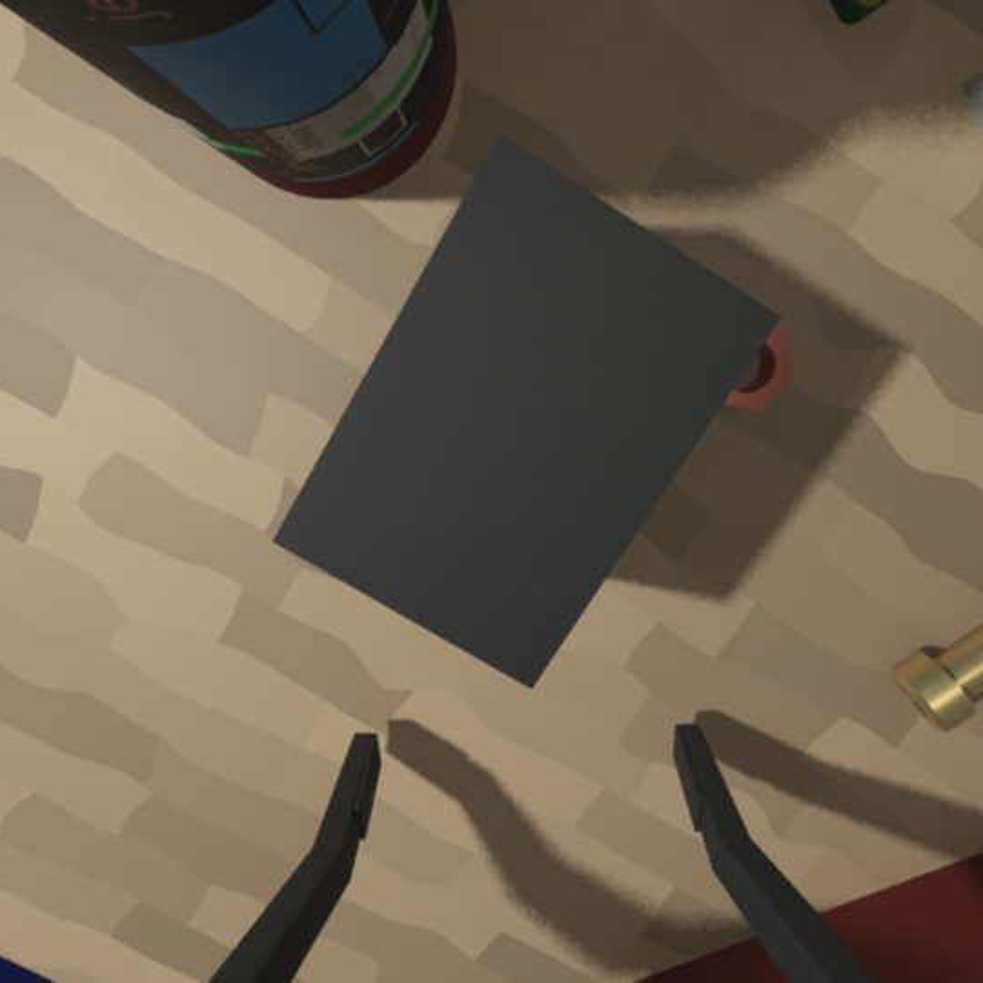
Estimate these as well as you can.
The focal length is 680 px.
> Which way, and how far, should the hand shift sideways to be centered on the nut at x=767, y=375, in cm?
4.7 to the right
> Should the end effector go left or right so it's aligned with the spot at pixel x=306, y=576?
left
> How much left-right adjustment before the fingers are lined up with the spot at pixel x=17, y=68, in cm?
9.9 to the left
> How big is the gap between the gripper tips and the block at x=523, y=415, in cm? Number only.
9.1
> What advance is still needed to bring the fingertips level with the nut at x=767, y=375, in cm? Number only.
1.9
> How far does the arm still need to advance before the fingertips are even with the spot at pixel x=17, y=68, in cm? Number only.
3.9
